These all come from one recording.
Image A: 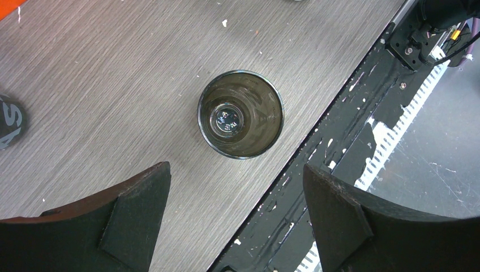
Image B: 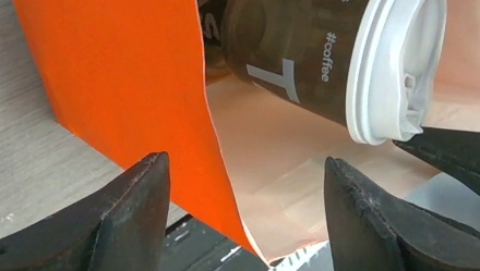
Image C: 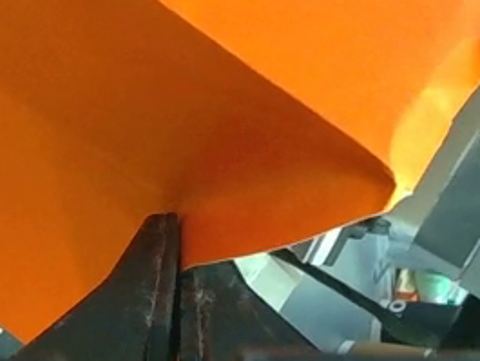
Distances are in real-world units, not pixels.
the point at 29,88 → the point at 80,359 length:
6.6 centimeters
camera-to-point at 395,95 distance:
11.2 centimeters
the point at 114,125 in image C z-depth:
12.8 centimeters
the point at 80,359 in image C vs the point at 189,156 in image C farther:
The point at 189,156 in image C
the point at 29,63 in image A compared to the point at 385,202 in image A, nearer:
The point at 385,202 in image A
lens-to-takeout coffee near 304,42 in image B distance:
21.6 centimeters
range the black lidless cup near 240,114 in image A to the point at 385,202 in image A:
25.6 centimeters
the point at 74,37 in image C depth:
11.9 centimeters
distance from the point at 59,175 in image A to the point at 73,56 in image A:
14.5 centimeters
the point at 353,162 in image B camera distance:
25.5 centimeters
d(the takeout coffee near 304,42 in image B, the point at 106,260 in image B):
15.5 centimeters
